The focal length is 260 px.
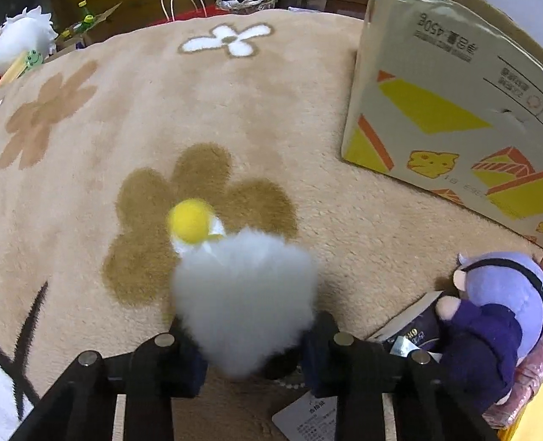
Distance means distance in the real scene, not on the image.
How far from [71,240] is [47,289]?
0.039 m

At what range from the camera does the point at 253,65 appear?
0.643 ft

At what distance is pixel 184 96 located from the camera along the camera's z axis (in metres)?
0.178

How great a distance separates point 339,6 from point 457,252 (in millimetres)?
1858

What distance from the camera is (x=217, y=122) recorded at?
0.545 feet

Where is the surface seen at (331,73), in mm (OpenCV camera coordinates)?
(52, -124, 192)

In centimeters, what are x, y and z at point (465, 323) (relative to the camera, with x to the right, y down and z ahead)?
(8.2, 4.2, 8.1)

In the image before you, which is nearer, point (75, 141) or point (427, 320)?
point (427, 320)

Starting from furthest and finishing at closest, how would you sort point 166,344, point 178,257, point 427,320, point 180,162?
point 180,162 → point 178,257 → point 427,320 → point 166,344

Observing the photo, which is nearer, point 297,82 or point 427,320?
point 427,320

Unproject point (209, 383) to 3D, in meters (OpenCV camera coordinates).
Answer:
(-0.028, 0.078, 0.105)

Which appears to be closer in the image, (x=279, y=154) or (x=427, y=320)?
(x=427, y=320)

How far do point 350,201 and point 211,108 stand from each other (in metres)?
0.115

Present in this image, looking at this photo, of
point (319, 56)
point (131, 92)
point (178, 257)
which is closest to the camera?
point (178, 257)

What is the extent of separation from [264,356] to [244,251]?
38 millimetres

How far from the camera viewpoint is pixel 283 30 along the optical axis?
224mm

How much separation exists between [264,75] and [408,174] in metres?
0.134

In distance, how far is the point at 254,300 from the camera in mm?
86

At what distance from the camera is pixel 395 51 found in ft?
0.254

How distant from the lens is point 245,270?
0.089m

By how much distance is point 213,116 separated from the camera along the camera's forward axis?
0.553ft

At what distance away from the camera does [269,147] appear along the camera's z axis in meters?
0.159

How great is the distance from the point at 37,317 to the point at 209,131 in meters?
0.173
